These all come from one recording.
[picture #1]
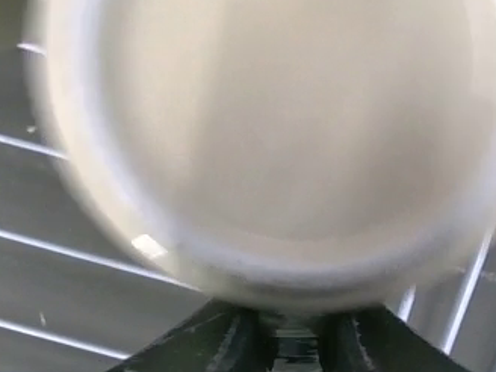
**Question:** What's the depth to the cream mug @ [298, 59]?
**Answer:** It's about 8.9 centimetres away.

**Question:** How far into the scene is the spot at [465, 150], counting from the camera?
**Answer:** 8.7 centimetres, roughly.

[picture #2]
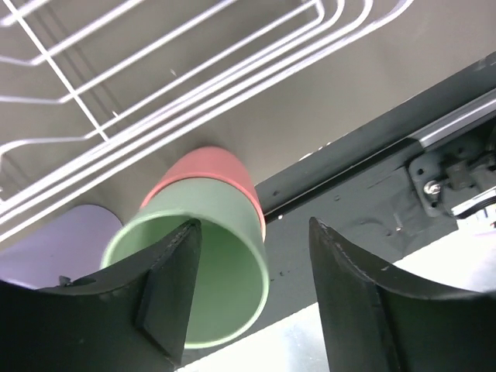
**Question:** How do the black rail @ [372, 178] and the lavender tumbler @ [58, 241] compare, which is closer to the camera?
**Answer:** The lavender tumbler sits closer.

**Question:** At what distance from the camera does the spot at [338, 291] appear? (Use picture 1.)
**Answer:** 9.3 centimetres.

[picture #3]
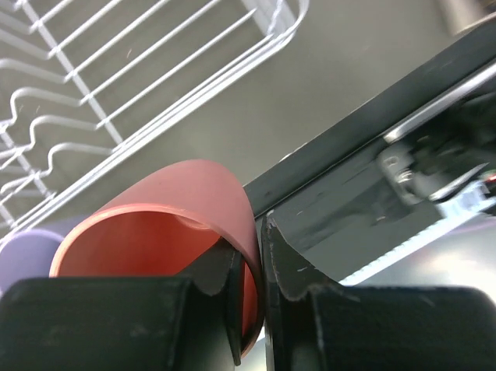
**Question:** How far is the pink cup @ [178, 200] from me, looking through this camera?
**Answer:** Roughly 11.4 centimetres from the viewpoint.

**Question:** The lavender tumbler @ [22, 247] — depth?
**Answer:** The depth is 25.6 centimetres.

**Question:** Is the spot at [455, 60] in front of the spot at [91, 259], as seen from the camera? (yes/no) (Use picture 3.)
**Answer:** No

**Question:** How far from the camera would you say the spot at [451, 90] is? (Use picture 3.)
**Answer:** Depth: 30.8 centimetres.

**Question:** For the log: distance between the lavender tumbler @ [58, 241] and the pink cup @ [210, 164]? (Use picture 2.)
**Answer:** The distance is about 12.2 centimetres.

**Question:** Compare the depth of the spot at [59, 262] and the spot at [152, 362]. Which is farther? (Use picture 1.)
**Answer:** The spot at [59, 262], I'd say.

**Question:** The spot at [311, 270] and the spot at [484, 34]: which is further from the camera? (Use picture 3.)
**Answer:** It would be the spot at [484, 34].

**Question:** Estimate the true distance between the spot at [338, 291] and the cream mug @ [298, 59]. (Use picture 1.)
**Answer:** My estimate is 3.7 centimetres.

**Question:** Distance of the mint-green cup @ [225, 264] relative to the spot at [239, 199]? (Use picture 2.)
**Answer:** About 4.8 centimetres, straight-line.

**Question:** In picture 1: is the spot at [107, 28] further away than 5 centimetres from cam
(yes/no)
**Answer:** Yes

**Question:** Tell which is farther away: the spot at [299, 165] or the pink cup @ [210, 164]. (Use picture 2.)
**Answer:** The spot at [299, 165] is further.

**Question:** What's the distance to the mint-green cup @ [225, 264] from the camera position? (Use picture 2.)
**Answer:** The depth is 18.6 centimetres.

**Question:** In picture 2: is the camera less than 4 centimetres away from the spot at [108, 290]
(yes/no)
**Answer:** No

